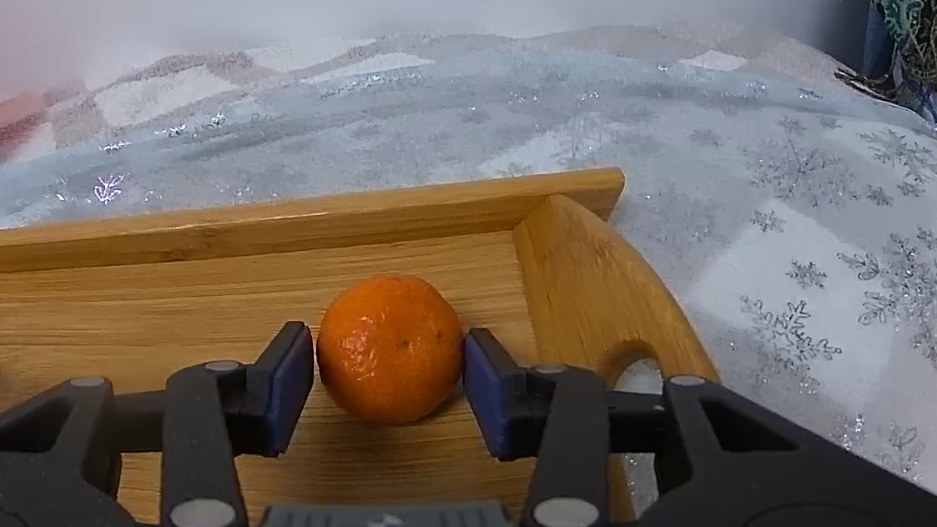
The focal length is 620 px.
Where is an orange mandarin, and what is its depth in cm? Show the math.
Pixel: (391, 348)
Endpoints: (385, 424), (394, 273)
Size in the image = √((394 − 385)² + (424 − 273)²) = 151 px
Actual size ≈ 4.0 cm
Distance from the camera = focal length × actual size ÷ size in the image = 620 × 4.0 ÷ 151 = 16.4 cm
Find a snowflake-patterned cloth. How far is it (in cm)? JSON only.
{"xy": [854, 240], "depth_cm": 20.9}
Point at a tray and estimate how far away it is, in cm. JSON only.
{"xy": [195, 290], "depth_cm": 21.9}
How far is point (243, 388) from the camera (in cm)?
10.2
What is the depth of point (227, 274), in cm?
22.5
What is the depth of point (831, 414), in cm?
14.7
